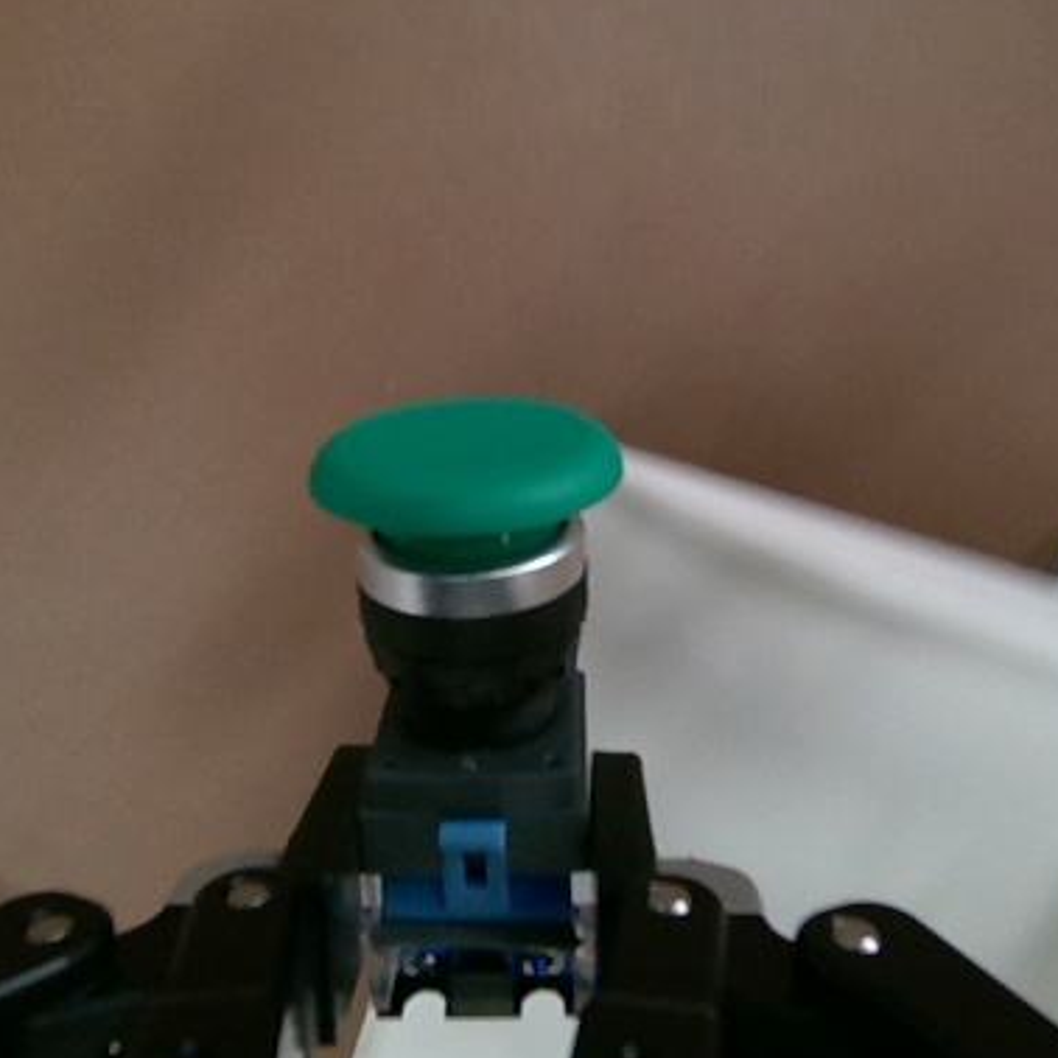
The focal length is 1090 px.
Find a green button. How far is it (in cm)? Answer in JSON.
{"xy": [466, 488], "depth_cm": 12.9}
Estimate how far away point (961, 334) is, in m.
0.34
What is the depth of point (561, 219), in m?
0.34
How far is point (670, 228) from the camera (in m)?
0.34
